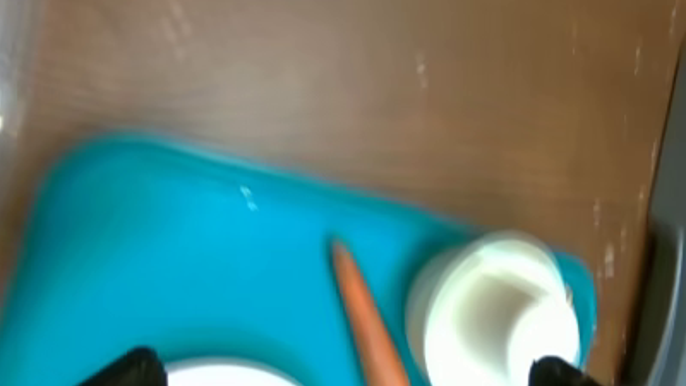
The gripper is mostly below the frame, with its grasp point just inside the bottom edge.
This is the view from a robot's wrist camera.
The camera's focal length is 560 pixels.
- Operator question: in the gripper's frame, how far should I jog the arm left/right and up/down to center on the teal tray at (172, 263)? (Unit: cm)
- The gripper should go 10.0 cm left and 11.2 cm down.
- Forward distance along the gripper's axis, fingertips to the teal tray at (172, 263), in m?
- Approx. 0.194 m.
